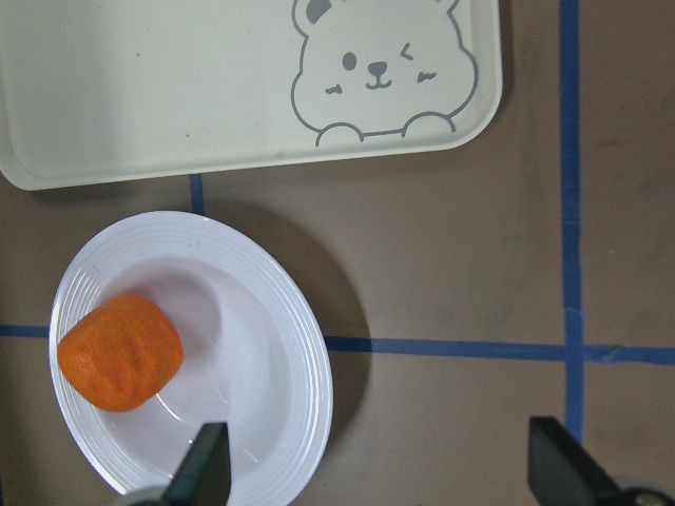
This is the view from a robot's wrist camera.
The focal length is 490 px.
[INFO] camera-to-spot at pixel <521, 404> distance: 0.295 m
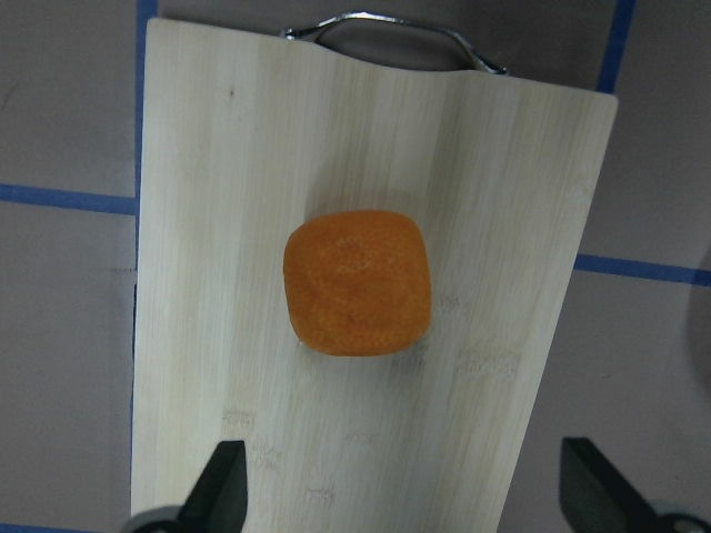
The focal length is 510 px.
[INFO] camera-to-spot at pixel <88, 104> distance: 0.229 m
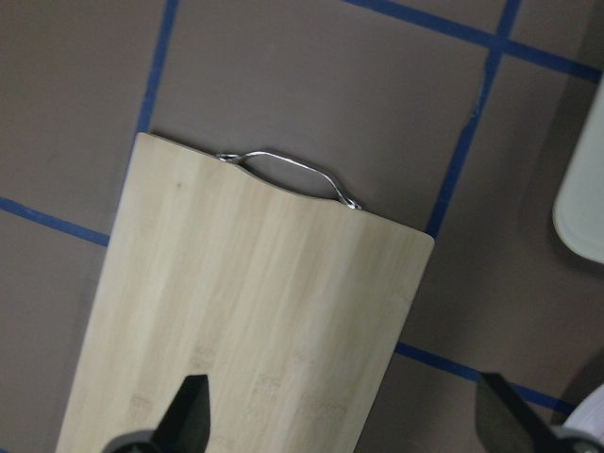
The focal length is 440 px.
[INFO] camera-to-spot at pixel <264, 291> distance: 0.350 m
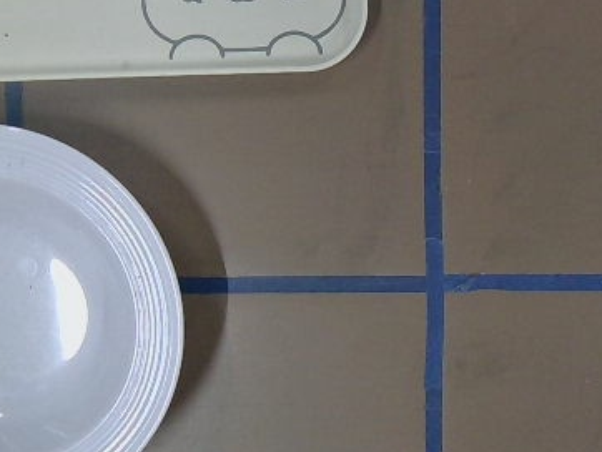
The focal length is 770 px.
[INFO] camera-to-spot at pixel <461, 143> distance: 0.432 m
